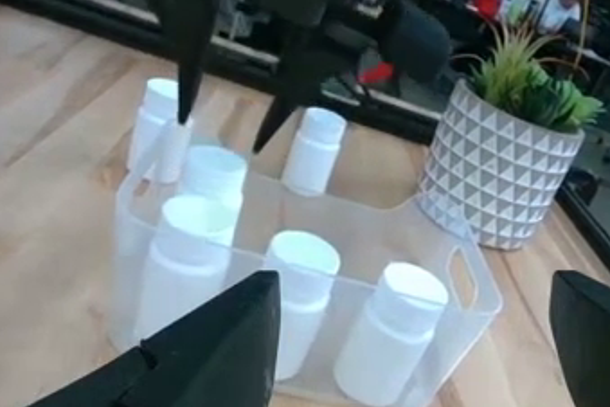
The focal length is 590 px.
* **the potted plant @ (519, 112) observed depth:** 0.525 meters
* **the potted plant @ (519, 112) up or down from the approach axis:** down
